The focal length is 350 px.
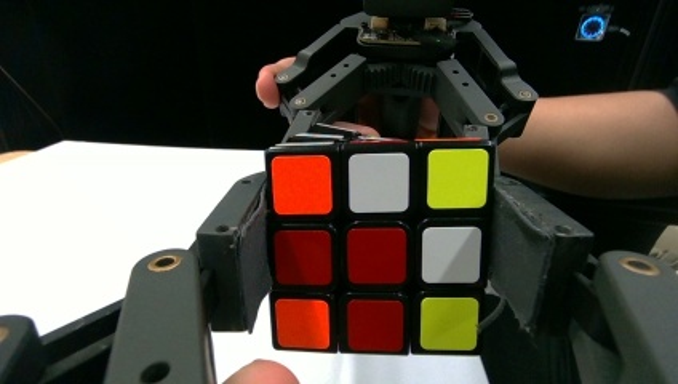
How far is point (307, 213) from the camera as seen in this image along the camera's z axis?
88 mm

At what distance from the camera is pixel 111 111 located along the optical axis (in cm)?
118.0

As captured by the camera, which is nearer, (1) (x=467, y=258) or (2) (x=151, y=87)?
(1) (x=467, y=258)

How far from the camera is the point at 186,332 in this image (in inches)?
1.90

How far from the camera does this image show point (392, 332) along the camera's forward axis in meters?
0.091

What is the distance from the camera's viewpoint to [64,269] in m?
0.244

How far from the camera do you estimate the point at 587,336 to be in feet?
0.192

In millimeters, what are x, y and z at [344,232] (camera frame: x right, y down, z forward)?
(1, 10, 88)

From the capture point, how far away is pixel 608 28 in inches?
36.56

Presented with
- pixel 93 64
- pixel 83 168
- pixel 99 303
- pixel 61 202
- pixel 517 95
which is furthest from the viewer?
pixel 93 64

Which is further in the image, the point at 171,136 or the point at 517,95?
the point at 171,136

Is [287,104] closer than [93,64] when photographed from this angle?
Yes

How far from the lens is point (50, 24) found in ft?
3.385

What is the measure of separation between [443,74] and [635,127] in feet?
0.681

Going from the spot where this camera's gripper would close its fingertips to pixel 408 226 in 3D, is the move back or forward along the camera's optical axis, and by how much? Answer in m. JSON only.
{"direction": "back", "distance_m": 0.027}

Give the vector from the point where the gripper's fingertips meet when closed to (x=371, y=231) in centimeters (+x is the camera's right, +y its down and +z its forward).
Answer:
(-0.1, 0.2, -2.6)

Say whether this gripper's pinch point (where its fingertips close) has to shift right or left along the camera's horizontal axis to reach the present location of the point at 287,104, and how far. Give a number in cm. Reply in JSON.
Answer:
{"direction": "left", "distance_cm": 3.3}

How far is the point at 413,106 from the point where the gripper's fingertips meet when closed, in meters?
0.096

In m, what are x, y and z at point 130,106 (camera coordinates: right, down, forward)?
(-0.709, -0.292, 1.171)

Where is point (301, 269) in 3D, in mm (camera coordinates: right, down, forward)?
(-10, 20, 90)

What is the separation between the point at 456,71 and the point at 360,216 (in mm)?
100

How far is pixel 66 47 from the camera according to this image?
1.069m

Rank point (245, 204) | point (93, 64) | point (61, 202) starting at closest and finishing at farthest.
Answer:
point (245, 204)
point (61, 202)
point (93, 64)

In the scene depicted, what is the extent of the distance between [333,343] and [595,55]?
120.3 cm

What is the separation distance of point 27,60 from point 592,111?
1.460 metres

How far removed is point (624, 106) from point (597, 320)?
28.6 cm

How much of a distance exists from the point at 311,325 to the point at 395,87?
118 millimetres
